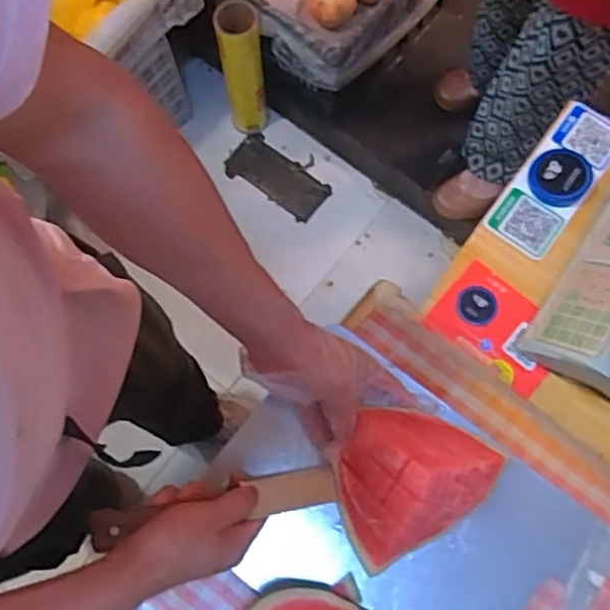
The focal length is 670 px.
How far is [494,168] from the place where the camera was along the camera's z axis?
141.8cm

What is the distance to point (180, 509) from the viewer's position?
508 mm

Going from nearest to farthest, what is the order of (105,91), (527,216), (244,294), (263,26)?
(105,91), (244,294), (527,216), (263,26)

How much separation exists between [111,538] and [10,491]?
0.111 m

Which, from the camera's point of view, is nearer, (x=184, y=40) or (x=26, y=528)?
(x=26, y=528)

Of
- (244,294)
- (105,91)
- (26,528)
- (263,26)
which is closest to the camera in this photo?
(105,91)

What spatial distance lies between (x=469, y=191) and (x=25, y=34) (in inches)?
49.06

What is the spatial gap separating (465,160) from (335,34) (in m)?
0.392

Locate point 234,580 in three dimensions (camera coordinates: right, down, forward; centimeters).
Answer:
(-6.2, 24.3, 58.9)

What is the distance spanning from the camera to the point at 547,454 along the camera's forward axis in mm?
620

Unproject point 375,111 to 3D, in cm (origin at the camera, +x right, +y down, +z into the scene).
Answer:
(16.6, -45.8, 158.2)

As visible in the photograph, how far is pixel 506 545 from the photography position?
0.599 m

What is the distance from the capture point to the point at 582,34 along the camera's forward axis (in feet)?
3.031

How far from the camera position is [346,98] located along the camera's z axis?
1608mm

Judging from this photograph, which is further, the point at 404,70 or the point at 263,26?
the point at 404,70

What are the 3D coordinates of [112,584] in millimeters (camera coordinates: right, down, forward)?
(-133, 194, 463)

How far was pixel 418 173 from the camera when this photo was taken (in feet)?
5.095

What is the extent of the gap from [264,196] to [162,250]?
117.5 cm

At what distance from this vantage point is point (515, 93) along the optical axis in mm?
1127

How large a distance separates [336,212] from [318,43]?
424 mm

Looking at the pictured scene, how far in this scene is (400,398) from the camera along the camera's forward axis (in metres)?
0.604

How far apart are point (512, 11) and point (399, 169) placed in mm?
463

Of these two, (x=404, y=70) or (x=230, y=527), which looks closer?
(x=230, y=527)
